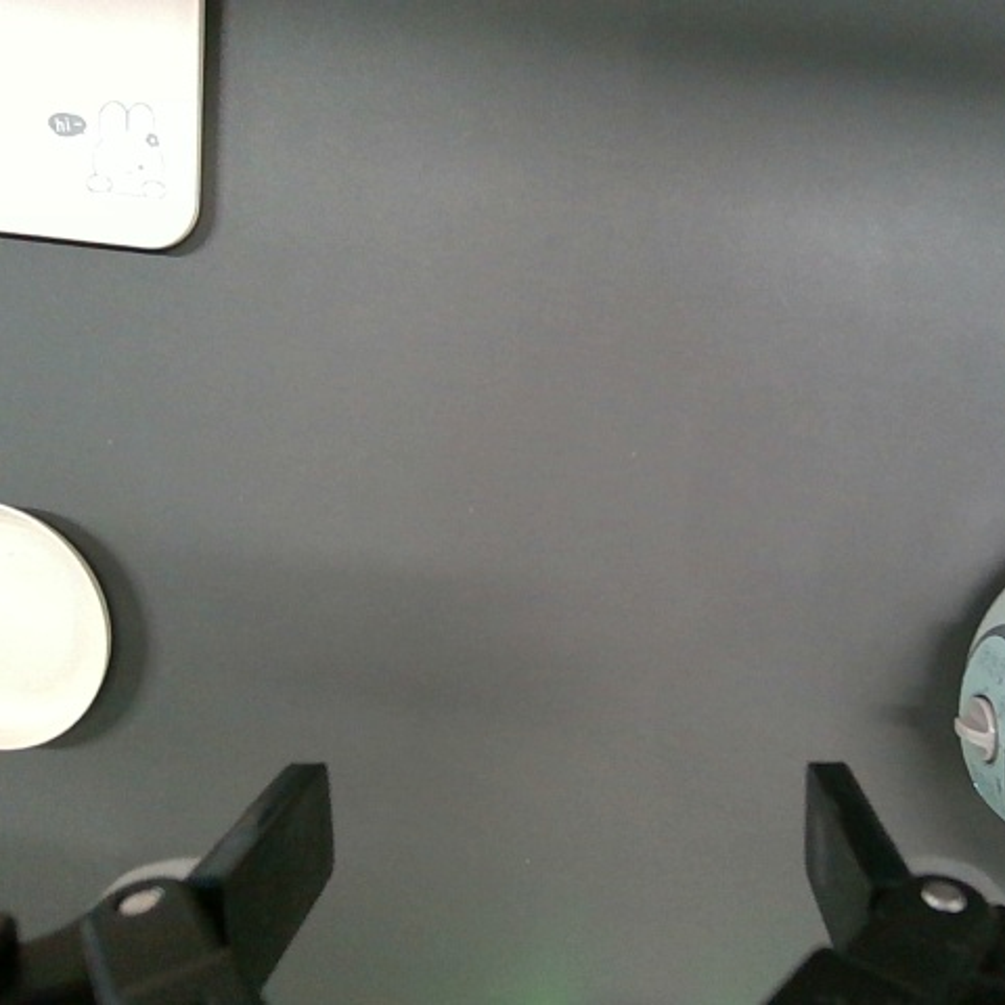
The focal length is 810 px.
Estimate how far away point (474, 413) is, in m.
0.579
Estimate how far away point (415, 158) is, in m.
0.553
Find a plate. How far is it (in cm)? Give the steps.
Location: (21, 633)
Edges: (20, 511), (20, 748)
Size in the image = 748 - 511 = 237 px
Real size ~ 18.8 cm
Distance = focal length * real size / size in the image = 810 * 18.8 / 237 = 64.3 cm
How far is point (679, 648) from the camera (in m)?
0.594
